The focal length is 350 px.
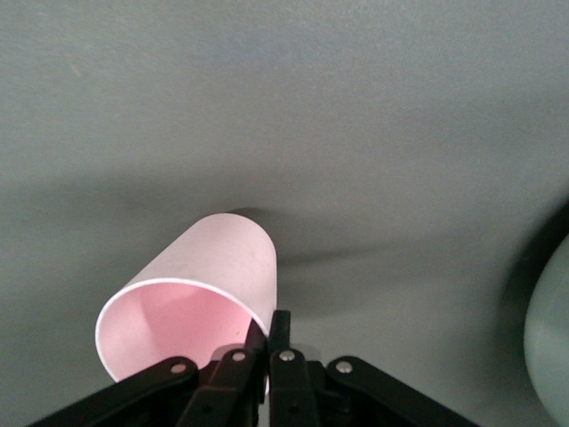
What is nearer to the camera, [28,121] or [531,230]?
[28,121]

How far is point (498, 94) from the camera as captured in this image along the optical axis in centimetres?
20.2

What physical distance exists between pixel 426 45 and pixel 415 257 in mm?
132

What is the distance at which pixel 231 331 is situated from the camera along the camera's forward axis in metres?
0.186

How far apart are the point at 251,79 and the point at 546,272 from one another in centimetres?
22.5

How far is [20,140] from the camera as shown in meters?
0.192

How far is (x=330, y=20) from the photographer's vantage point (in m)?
0.183

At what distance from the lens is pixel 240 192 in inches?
8.30

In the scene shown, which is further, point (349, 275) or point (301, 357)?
point (349, 275)

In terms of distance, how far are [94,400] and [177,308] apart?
83 millimetres

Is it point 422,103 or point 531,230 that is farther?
point 531,230

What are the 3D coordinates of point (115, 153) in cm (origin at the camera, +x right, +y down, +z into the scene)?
(-9.7, -3.4, 19.8)

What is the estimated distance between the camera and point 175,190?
20.7 centimetres

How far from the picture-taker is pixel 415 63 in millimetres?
193

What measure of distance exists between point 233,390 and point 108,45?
178mm

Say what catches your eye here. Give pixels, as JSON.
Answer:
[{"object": "cup", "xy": [204, 289]}]

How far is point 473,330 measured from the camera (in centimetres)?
25.9

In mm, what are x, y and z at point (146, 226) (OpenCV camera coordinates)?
(-85, 8, 214)
